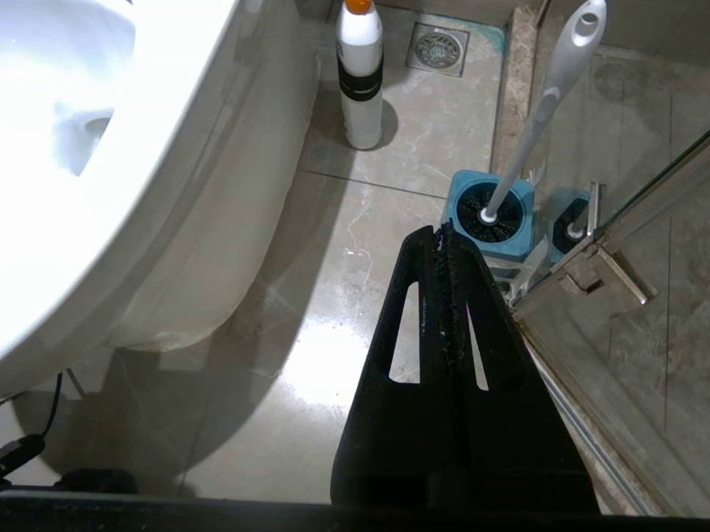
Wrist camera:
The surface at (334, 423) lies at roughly 0.624 meters from the camera.
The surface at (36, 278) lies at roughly 0.284 meters from the camera.
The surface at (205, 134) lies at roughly 0.347 meters from the camera.
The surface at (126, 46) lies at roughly 0.473 meters from the camera.
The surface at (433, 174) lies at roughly 0.726 meters from the camera.
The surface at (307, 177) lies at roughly 0.716 meters from the camera.
